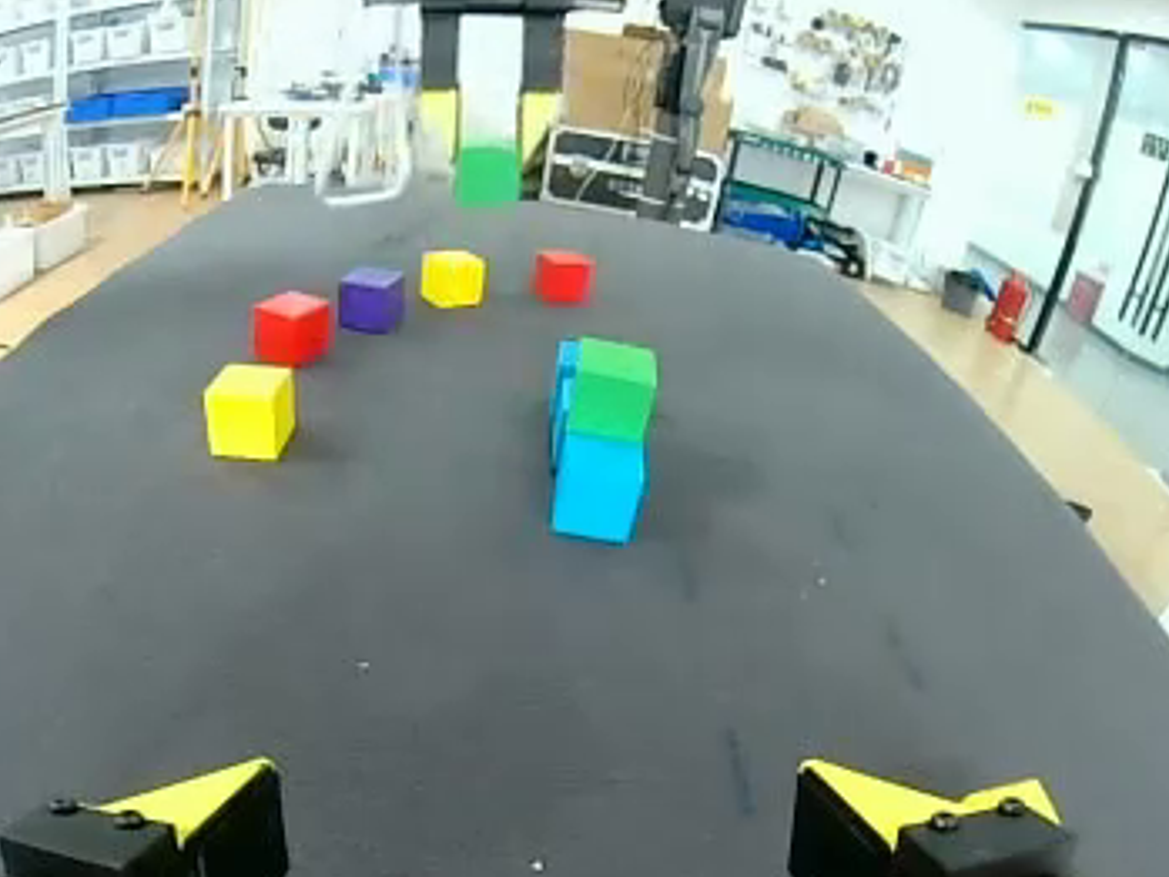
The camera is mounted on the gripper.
> Would it be wrong to say the red cube at (293, 323) is in the right half of the picture?
yes
> To swap the yellow cube at (256, 396) and the small green cube at (614, 383), which way should someone at the camera slide the small green cube at (614, 383), left or right?
left
> If you stood behind the lens, would the small green cube at (614, 383) be on your right compared to the red cube at (293, 323)?
yes
